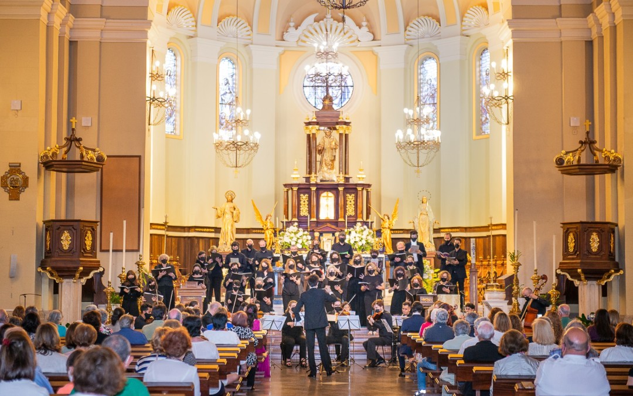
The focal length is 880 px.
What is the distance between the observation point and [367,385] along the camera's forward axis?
12.7 meters

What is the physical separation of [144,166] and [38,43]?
3.59 meters

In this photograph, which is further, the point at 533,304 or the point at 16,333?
the point at 533,304

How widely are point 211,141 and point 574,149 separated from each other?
10.9 metres

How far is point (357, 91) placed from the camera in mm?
26938

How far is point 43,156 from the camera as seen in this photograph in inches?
658

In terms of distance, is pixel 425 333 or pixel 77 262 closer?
pixel 425 333

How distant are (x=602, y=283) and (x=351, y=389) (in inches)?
249

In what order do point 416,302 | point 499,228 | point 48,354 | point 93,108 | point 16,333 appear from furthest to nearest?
point 499,228 → point 93,108 → point 416,302 → point 48,354 → point 16,333

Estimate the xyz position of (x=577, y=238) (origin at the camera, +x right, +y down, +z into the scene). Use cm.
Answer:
(477, 74, 1606)

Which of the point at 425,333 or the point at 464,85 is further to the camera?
the point at 464,85

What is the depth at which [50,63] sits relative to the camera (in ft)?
58.9

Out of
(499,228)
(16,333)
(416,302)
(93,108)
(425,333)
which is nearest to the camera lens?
(16,333)

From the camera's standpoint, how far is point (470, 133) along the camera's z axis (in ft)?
82.4

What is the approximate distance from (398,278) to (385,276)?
5411 millimetres

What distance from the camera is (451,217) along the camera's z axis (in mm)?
25312

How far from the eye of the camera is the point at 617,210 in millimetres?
17406

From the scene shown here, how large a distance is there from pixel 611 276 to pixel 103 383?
13275mm

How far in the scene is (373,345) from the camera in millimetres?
15016

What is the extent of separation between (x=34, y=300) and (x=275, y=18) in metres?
12.6

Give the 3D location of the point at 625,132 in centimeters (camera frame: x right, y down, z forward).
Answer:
(595, -126, 1692)

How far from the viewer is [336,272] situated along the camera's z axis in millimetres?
17938

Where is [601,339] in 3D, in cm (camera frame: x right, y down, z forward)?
(347, 172, 1070)
